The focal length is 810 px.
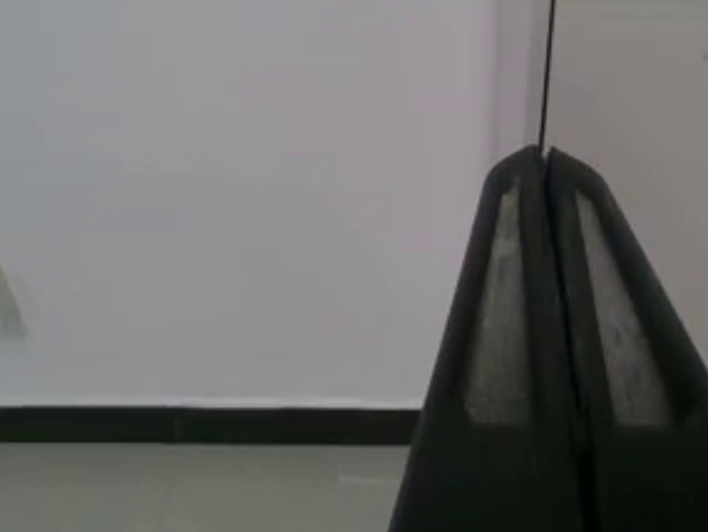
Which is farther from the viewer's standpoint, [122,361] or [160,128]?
[122,361]

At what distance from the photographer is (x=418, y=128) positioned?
676 millimetres

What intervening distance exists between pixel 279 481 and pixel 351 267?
0.287m

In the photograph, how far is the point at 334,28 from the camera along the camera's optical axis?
629 mm

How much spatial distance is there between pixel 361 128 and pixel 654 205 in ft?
1.062

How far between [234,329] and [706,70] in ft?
1.938

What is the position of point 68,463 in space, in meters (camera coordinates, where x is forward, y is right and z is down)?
(0.965, -0.309, 0.216)

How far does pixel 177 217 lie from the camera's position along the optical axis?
0.761 metres

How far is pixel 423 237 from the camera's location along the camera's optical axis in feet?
2.462

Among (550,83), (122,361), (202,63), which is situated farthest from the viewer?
(122,361)

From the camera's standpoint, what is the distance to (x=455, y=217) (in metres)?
0.726

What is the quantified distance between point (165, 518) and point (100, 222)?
0.338 metres

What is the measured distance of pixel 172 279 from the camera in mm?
813

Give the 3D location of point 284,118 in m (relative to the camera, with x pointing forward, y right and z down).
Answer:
(0.684, -0.055, -0.124)

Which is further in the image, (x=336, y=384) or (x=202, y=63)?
(x=336, y=384)

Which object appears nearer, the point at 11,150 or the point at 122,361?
the point at 11,150

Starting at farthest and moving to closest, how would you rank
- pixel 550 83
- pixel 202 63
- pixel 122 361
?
1. pixel 122 361
2. pixel 202 63
3. pixel 550 83

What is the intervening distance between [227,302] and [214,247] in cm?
7.1

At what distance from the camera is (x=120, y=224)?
2.537 feet

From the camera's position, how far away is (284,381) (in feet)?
2.946

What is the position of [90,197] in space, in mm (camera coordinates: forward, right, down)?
(755, -229, -62)

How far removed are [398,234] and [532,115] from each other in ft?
1.259

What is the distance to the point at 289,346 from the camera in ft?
2.829
